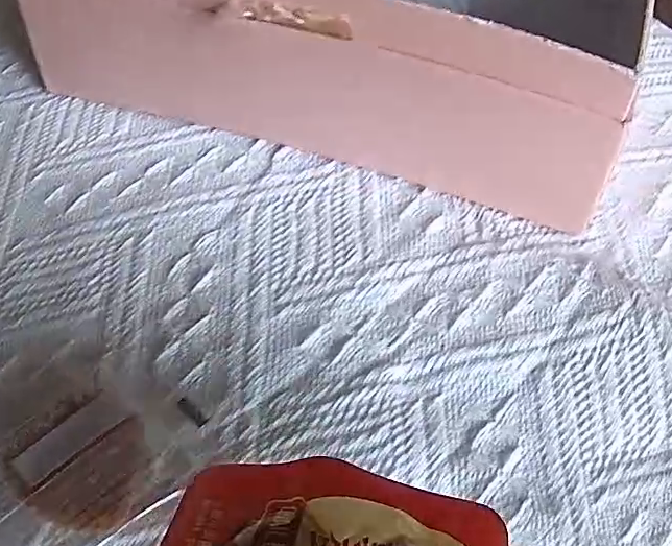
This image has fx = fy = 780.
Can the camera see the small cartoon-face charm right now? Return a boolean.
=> false
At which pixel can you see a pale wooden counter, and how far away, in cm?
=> The camera can't see the pale wooden counter from here.
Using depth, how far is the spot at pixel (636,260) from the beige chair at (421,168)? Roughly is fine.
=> The camera can't see the beige chair from here.
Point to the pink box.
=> (325,77)
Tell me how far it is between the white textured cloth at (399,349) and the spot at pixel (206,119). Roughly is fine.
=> Somewhere around 11 cm.
